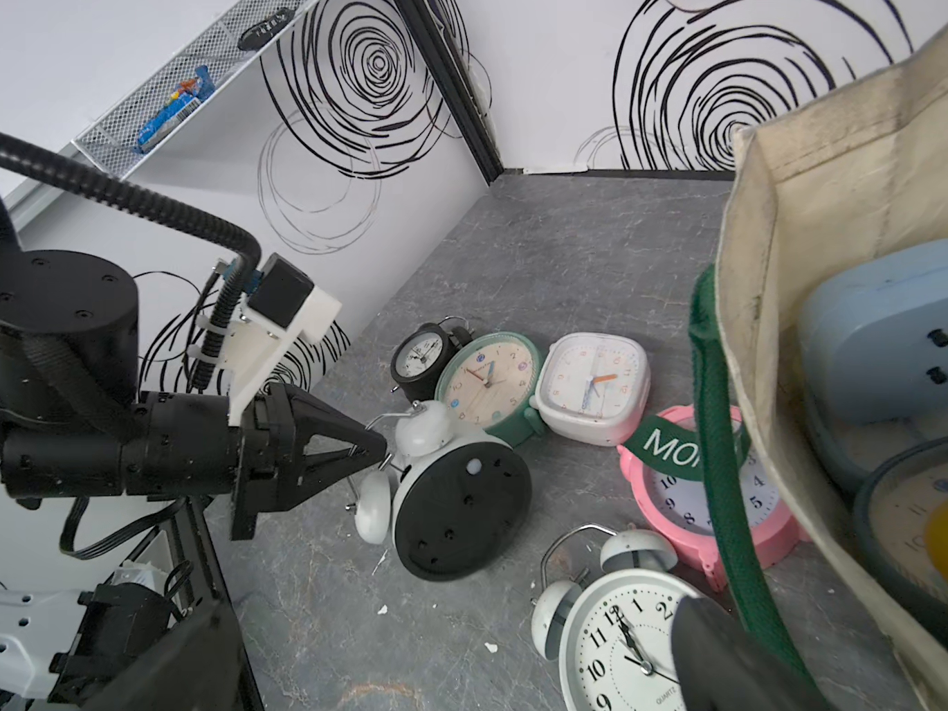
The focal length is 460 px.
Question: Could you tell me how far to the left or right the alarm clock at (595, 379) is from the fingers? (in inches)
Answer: Right by 4.9 in

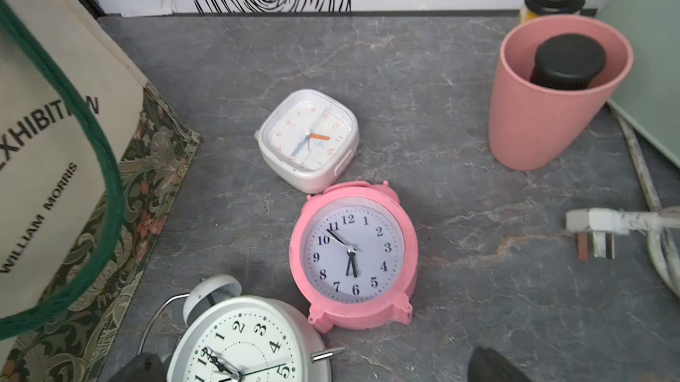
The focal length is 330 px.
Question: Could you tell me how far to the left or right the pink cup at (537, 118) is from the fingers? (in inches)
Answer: Right by 6.3 in

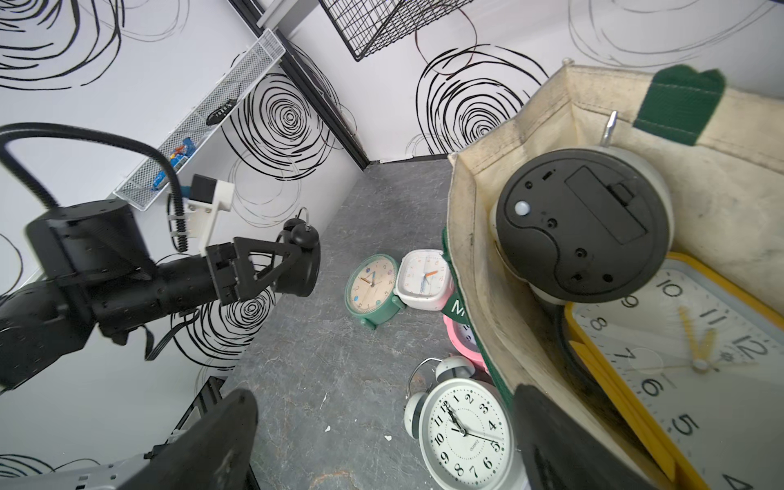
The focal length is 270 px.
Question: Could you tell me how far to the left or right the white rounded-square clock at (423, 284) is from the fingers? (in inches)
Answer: Right by 2.4 in

